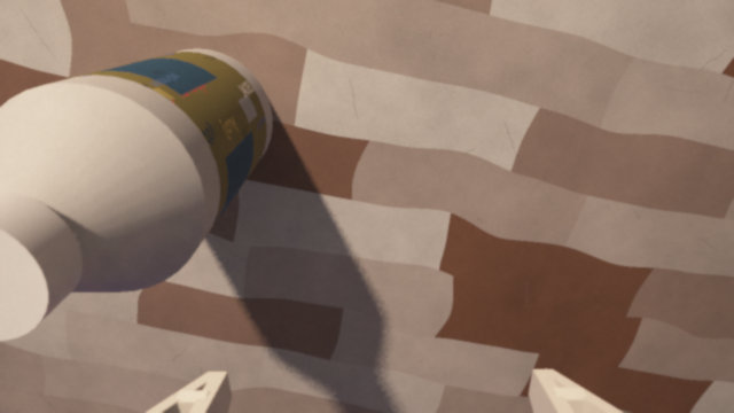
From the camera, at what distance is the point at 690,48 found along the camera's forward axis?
0.23 meters

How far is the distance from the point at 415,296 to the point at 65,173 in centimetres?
20.1

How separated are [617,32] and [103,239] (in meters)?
0.23

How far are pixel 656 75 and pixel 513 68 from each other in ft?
0.23

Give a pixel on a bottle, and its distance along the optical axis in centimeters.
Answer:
(120, 176), 12.1 centimeters

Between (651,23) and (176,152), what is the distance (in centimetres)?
21.5

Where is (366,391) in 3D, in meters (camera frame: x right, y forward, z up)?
(0.000, 0.306, -0.118)

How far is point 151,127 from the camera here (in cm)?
13.0

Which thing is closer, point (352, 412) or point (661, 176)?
point (661, 176)

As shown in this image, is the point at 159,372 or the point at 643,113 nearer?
the point at 643,113

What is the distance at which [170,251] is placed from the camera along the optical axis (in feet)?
0.46

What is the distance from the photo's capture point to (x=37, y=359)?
0.978ft

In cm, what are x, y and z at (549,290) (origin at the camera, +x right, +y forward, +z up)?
(10.5, 27.7, -4.8)

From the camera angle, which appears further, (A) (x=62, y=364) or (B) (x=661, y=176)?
(A) (x=62, y=364)

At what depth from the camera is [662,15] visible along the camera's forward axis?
0.22 meters

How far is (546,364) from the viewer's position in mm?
297

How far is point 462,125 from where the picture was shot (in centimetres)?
24.0

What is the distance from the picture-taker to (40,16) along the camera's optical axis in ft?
0.73
